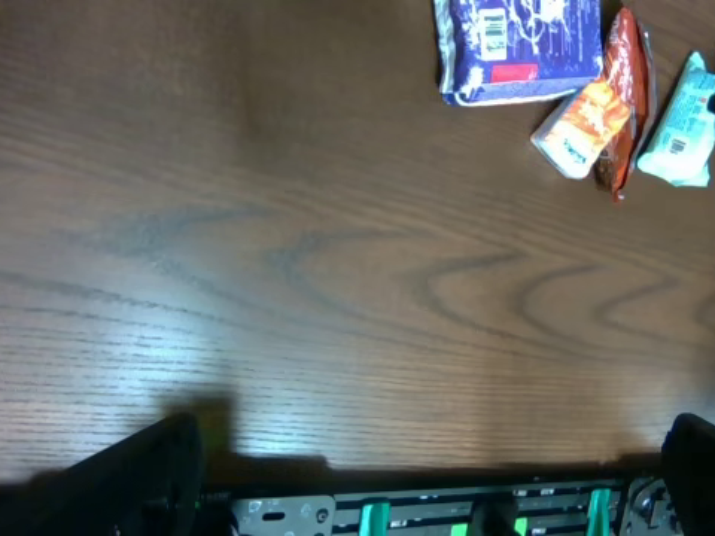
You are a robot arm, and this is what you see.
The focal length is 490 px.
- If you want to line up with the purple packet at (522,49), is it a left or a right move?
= right
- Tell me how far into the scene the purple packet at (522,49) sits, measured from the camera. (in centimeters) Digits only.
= 34.8
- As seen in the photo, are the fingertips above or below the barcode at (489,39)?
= below
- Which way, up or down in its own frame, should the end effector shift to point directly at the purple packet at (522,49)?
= up
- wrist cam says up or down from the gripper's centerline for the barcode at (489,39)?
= up
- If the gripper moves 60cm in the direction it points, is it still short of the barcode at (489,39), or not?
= no
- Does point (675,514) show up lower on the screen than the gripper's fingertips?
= yes
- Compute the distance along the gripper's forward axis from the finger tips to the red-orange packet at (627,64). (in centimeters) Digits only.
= 37.5
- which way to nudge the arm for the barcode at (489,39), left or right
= right
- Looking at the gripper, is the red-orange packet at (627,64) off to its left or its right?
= right
